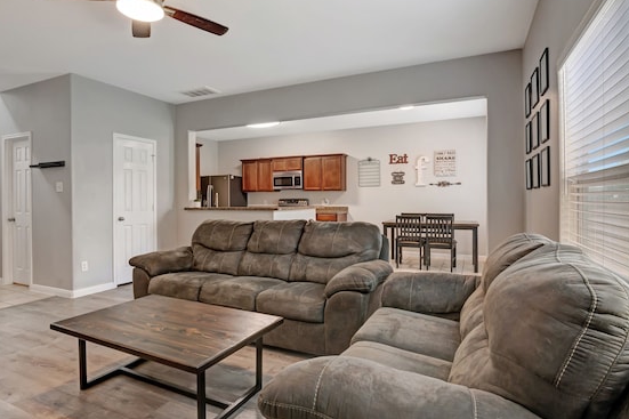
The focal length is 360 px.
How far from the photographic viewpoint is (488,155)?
3.83 m

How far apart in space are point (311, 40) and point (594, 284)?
3199 millimetres

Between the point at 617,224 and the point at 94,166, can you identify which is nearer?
the point at 617,224

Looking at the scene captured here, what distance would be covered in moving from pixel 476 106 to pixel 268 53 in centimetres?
376

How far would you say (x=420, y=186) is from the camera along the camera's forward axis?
700 cm

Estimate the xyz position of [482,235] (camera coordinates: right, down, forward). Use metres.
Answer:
(3.09, 0.48, 6.67)

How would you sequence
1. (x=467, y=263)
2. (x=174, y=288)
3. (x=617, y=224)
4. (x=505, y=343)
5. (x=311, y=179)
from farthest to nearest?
(x=311, y=179)
(x=467, y=263)
(x=174, y=288)
(x=617, y=224)
(x=505, y=343)

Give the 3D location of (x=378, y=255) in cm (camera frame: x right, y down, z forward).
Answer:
(55, 39, 308)

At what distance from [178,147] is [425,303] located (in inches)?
185

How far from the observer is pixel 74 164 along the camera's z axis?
13.8 ft

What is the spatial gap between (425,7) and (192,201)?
4.22 meters

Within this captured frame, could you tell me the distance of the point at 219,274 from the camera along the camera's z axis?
11.0ft

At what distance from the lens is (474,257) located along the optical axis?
5.56 m

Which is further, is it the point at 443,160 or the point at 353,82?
the point at 443,160

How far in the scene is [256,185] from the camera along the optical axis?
8.27 meters

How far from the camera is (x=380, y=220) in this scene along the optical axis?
24.1ft

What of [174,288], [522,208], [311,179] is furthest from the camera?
[311,179]

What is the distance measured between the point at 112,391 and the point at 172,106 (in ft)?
14.8

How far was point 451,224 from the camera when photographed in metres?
5.46

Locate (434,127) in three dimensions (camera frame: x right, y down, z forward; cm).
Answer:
(227, -157, 684)

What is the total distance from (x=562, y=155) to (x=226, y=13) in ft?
8.77

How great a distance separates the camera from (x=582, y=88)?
1.89 m

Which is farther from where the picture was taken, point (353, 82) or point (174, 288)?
point (353, 82)
